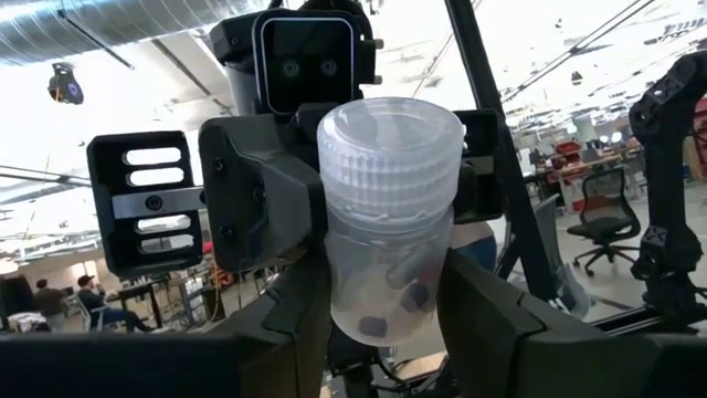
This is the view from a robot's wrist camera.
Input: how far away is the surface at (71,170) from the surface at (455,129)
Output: I get 5.13 m.
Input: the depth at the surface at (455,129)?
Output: It's 0.08 m away.
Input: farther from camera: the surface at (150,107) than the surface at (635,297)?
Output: yes
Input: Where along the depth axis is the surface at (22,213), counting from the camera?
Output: Approximately 3.99 m.
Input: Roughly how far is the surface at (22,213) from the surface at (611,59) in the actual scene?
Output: Just about 7.24 m.
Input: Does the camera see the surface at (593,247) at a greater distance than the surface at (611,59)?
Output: no
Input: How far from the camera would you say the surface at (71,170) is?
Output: Roughly 4.02 m from the viewpoint.
